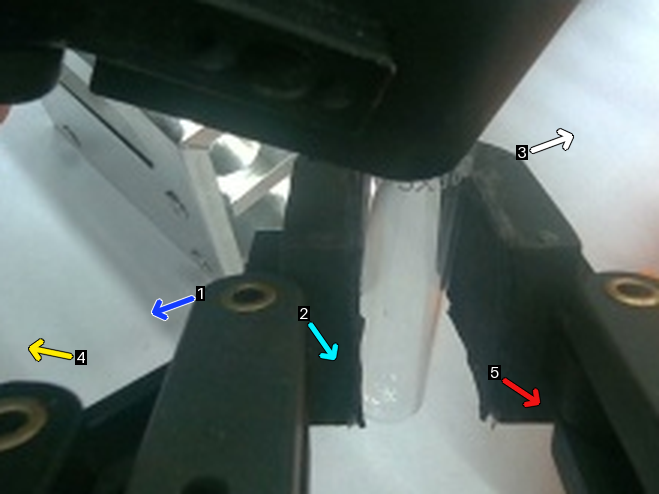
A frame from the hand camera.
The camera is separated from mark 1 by 19.6cm.
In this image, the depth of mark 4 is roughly 19.2cm.
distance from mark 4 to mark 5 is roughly 15.6cm
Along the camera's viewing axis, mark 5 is 8.5cm out.
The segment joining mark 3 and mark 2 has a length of 17.5cm.
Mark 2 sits 8.2cm from the camera.
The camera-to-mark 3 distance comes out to 22.5cm.
